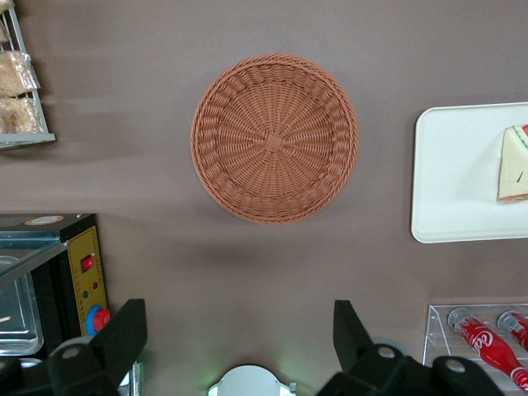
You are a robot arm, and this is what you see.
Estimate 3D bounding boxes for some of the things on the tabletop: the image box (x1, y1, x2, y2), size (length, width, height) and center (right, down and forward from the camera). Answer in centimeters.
round wicker basket: [191, 54, 359, 224]; [28.4, 28.2, 5.6]; [1.8, -10.0, 58.6] cm

